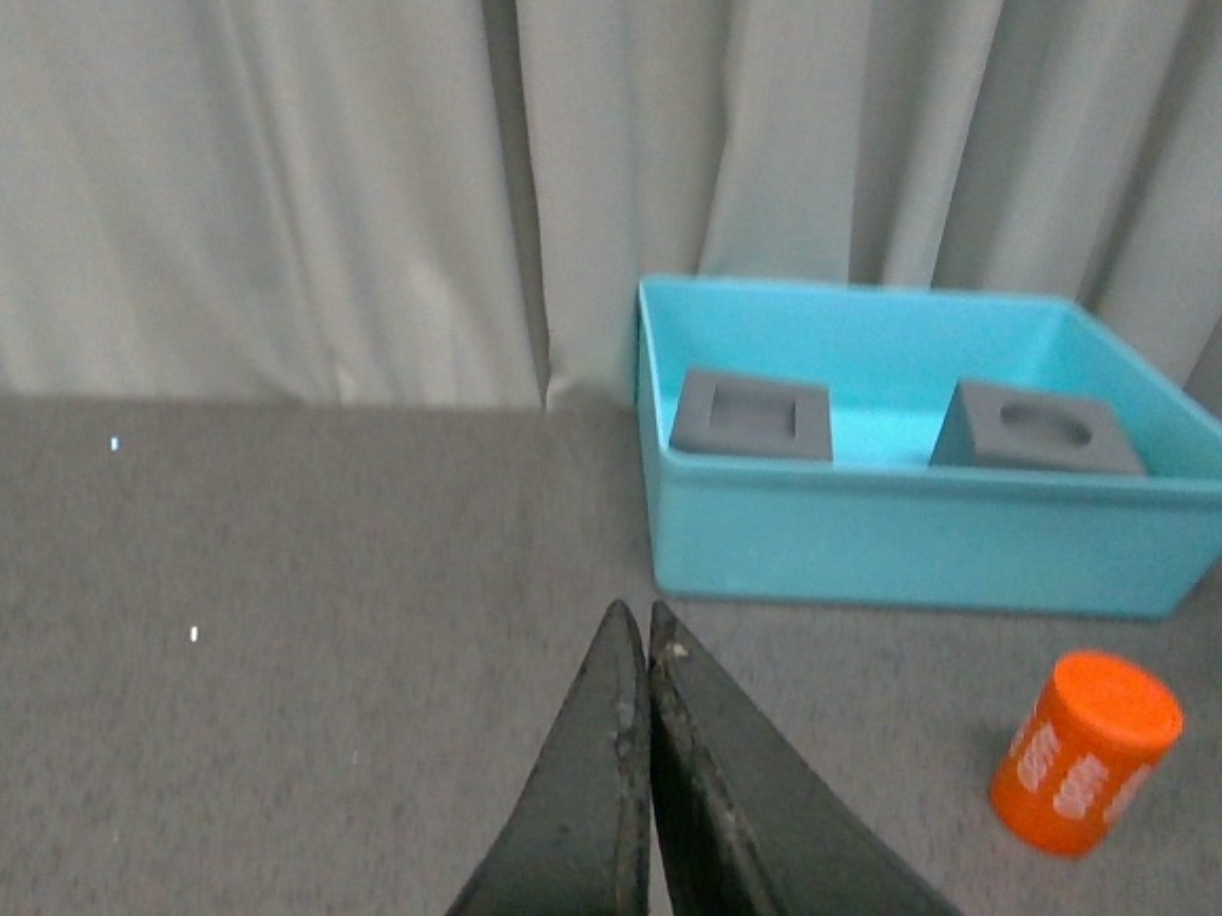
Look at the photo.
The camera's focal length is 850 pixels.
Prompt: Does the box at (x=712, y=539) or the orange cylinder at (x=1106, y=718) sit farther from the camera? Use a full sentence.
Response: Of the box at (x=712, y=539) and the orange cylinder at (x=1106, y=718), the one farther from the camera is the box.

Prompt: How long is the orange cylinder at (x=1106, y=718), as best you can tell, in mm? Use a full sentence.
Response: The overall length of the orange cylinder at (x=1106, y=718) works out to 89 mm.

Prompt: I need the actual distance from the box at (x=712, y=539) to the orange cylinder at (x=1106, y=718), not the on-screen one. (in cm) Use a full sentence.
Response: The vector from the box at (x=712, y=539) to the orange cylinder at (x=1106, y=718) has a length of 19.2 cm.

